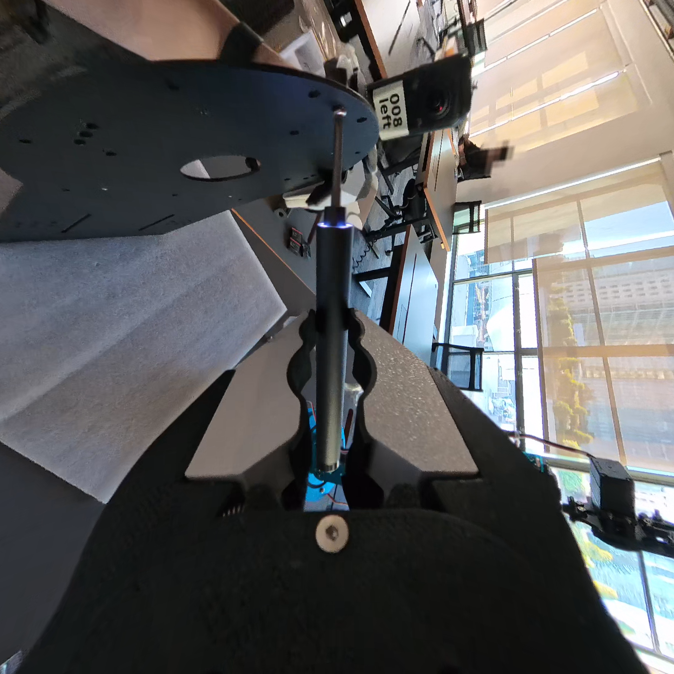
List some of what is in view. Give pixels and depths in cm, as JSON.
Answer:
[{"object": "black plate", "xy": [146, 146], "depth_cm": 12.2}, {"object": "dark electric screwdriver", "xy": [331, 328], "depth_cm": 13.6}]

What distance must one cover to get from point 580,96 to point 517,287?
3498 millimetres

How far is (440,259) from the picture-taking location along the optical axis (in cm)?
442.7

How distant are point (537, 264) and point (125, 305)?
4.624 m

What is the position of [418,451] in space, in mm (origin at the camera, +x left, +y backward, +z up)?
(-20, -68, -28)

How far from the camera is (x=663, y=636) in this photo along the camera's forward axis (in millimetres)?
2037

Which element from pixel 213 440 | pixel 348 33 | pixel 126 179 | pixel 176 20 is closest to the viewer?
pixel 213 440

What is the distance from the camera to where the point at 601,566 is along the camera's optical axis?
7.674 feet

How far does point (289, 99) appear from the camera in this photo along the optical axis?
110mm

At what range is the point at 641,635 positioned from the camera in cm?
208.9

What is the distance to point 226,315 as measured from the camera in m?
0.370

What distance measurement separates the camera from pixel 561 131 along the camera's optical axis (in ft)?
14.294

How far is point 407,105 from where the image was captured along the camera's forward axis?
245 millimetres

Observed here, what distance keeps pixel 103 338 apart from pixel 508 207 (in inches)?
208.93

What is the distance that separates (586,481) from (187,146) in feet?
12.189

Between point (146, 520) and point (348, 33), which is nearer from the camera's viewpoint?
point (146, 520)

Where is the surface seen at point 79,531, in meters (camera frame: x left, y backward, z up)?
(0.223, -0.245, -0.168)

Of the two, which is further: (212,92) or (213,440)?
(212,92)
